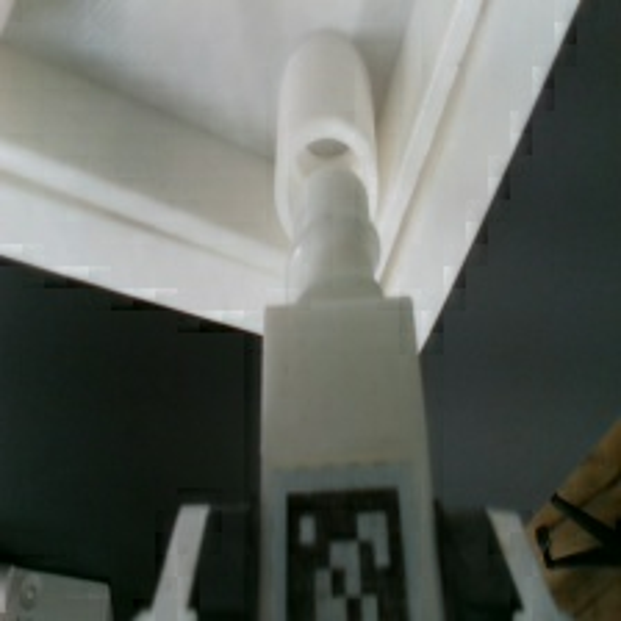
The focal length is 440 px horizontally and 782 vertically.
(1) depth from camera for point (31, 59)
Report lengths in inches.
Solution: 5.8 inches.
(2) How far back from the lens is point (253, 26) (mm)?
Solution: 143 millimeters.
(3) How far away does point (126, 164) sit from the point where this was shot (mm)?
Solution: 143 millimeters.
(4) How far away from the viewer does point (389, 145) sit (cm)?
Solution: 14.5 centimeters.
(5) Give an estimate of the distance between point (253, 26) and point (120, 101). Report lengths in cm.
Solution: 5.0 centimeters.
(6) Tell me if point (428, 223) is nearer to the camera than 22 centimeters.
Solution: Yes.
